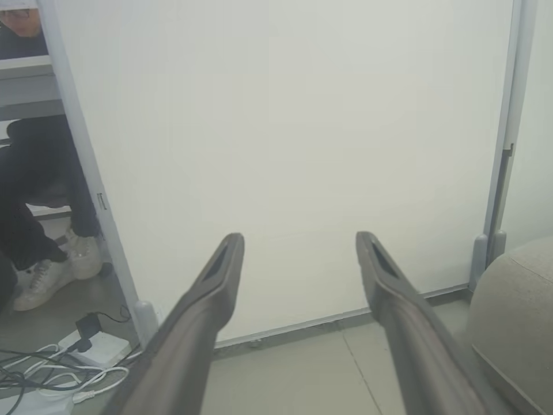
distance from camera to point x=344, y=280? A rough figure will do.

Estimated at 75 cm.

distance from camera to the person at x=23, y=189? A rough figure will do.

Estimated at 112 cm.

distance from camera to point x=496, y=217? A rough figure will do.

Estimated at 78 cm.

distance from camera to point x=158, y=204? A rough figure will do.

Estimated at 62 cm.

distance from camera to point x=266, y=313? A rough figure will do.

Estimated at 74 cm.

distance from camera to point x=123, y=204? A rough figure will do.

Estimated at 61 cm.

